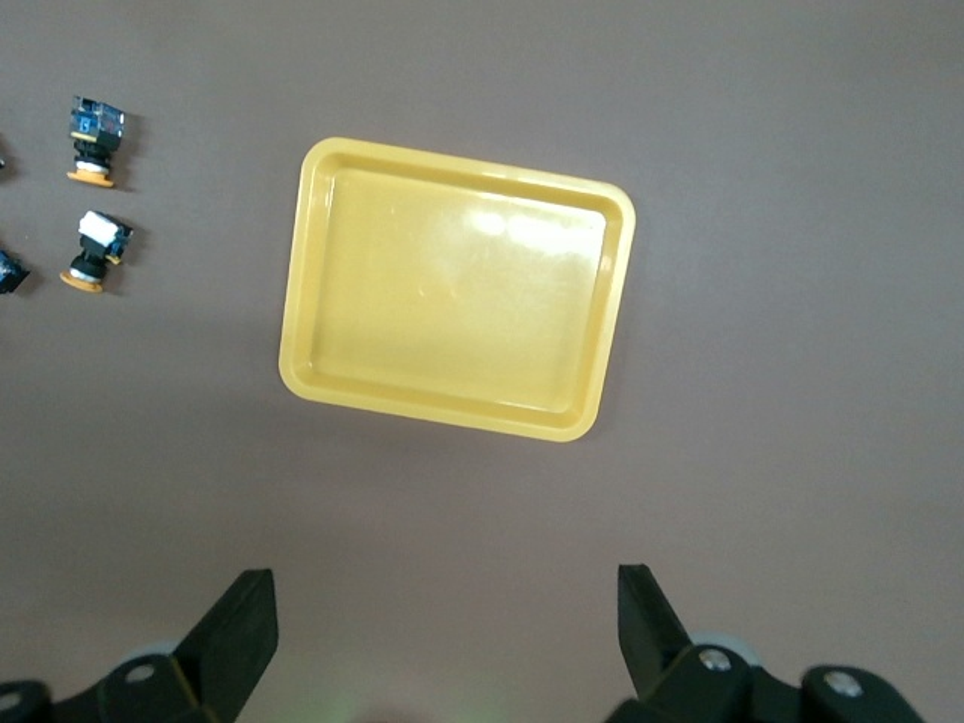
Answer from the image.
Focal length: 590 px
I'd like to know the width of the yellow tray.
Best guess: 0.330 m.
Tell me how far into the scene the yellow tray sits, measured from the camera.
Maybe 0.609 m.
